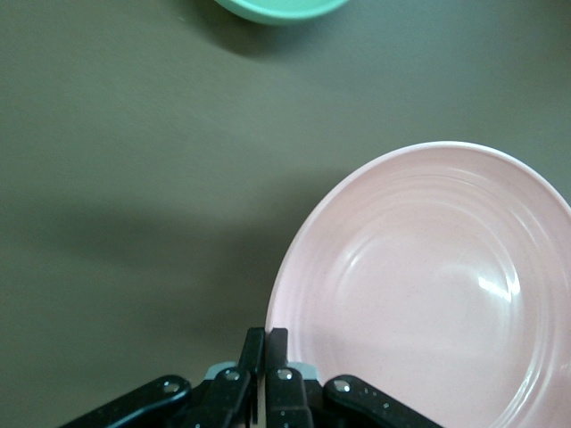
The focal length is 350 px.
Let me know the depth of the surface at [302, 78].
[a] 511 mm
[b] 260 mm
b
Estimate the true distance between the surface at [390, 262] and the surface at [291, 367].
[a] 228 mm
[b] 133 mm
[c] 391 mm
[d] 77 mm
d
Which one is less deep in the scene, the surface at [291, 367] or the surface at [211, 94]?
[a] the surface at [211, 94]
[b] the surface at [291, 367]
b
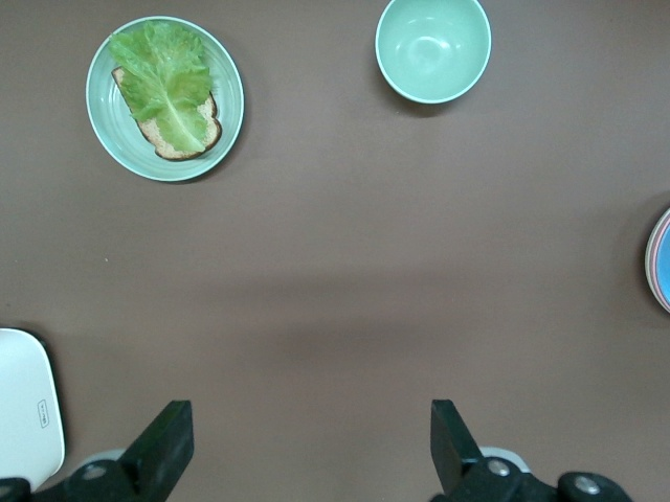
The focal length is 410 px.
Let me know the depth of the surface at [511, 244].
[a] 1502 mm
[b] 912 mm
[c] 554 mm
c
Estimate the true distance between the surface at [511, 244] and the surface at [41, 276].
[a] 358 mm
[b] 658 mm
b
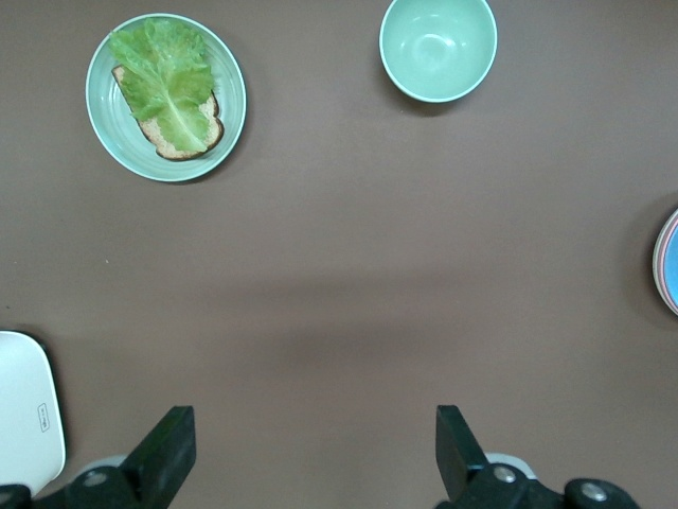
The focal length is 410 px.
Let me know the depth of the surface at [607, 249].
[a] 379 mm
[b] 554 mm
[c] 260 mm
b
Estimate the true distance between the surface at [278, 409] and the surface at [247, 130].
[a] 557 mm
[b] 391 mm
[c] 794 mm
b
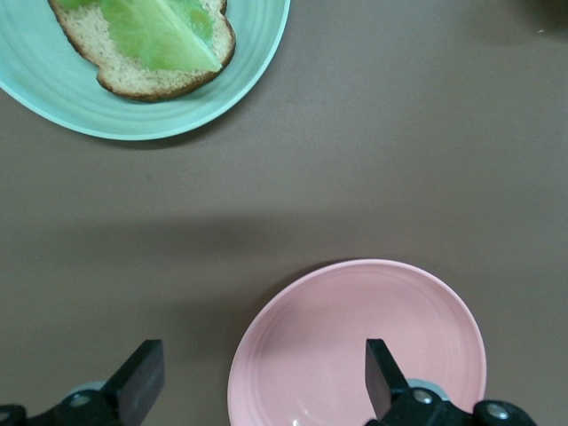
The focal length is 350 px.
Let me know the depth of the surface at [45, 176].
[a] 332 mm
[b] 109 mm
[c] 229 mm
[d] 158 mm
c
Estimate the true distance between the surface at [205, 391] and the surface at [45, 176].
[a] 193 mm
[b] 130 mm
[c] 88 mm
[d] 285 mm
a
